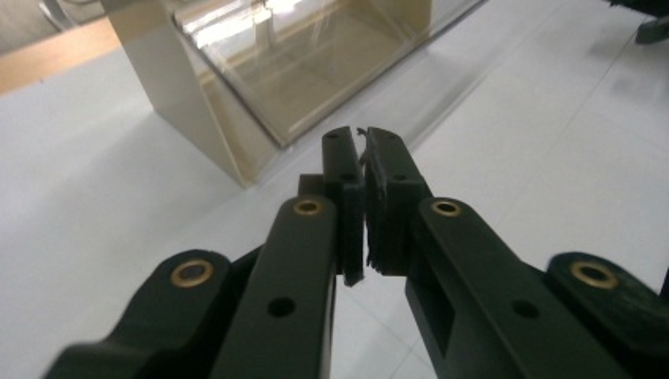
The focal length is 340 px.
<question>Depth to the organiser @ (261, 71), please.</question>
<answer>~0.334 m</answer>
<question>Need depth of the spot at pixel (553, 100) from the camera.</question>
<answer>~0.349 m</answer>
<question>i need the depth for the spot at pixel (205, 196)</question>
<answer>~0.256 m</answer>
